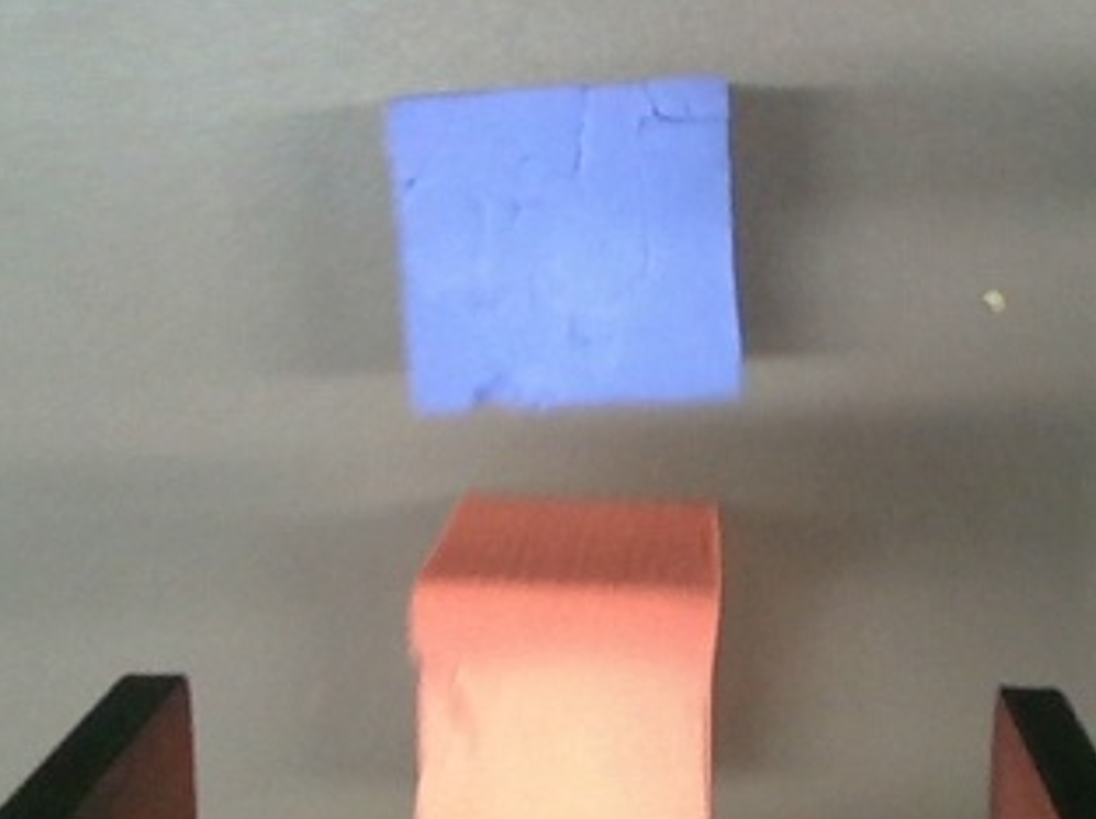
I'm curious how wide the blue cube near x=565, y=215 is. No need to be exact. 59 millimeters.
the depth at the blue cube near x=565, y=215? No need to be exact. 244 millimeters.
